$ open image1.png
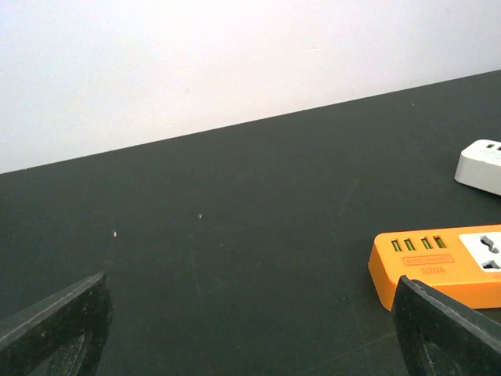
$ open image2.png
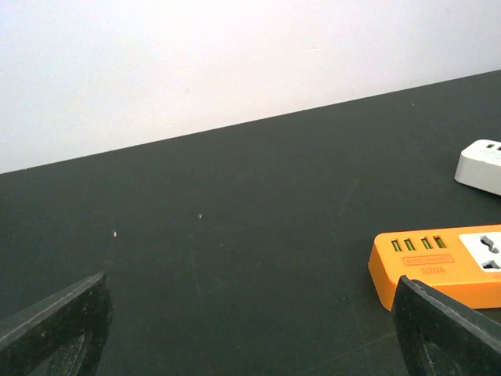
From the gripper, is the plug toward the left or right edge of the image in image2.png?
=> right
